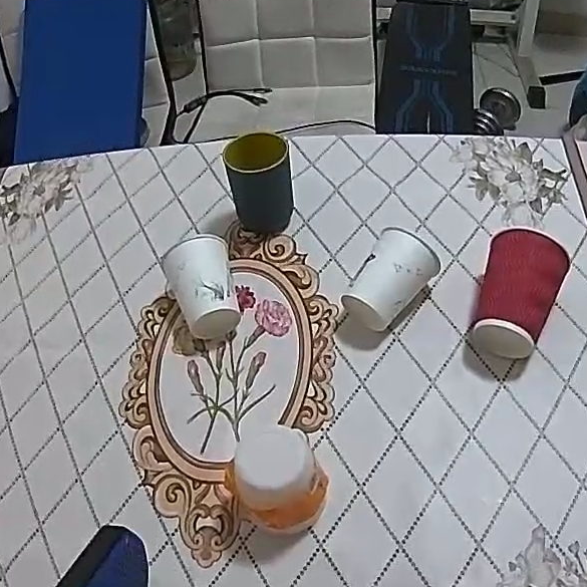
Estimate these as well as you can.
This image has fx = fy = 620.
Prompt: As seen in the frame, should the dark green cup at (x=258, y=158) be carried up or down to reach the red cup at (x=525, y=271)?
Response: Down.

Prompt: Imagine someone sliding the red cup at (x=525, y=271) over to the dark green cup at (x=258, y=158). Right or left, in the image?
Response: Left.

Prompt: how far and which way, in camera directions (left/right, up/down, forward/back), is the white paper cup at (x=402, y=262) from the red cup at (x=525, y=271)?
Response: Left: 13.1 cm; up: 1.5 cm; forward: 4.3 cm.

Prompt: With the gripper fingers opening to 4 cm, is the white paper cup at (x=402, y=262) narrow enough to fit between them?
Response: No.

